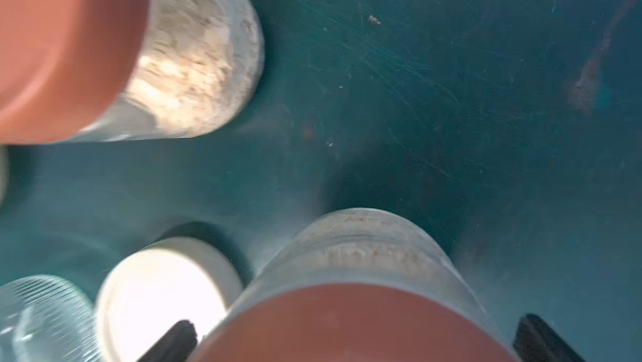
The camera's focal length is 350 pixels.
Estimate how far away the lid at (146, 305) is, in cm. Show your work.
True size ≈ 7.7 cm
Endpoints: (96, 330), (231, 265)
Apparent size = √((231 - 96)² + (330 - 265)²) = 150 px
Distance = focal length × true size / apparent size = 350 × 7.7 / 150 = 18.0 cm
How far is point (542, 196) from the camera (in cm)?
16.9
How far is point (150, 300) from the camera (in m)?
0.185
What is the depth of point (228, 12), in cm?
15.6
